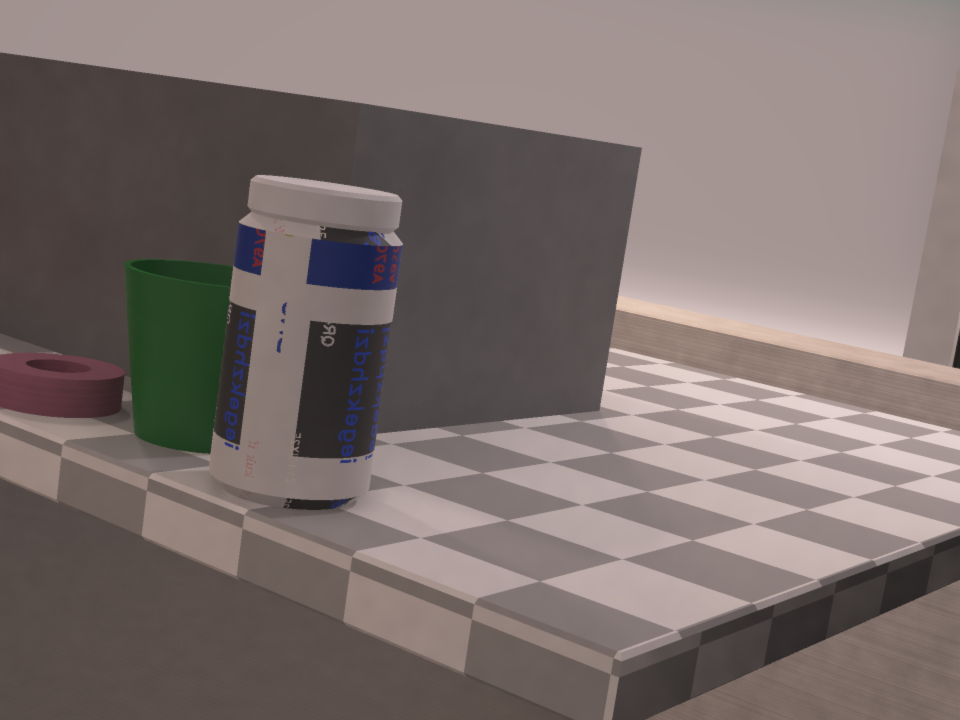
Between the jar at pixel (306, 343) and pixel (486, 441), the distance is 22.7 centimeters.
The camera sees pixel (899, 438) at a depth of 101.6 centimeters.
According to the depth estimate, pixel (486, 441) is 80.3 centimeters from the camera.
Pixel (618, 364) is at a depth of 117.3 centimeters.
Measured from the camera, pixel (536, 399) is 89.1 centimeters away.
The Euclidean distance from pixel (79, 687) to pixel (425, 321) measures 173.0 centimeters.
